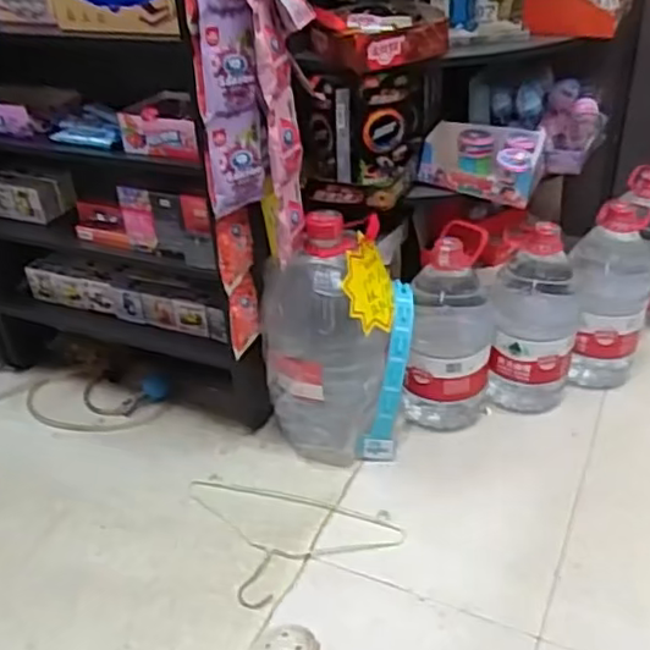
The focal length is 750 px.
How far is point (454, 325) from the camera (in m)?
1.320
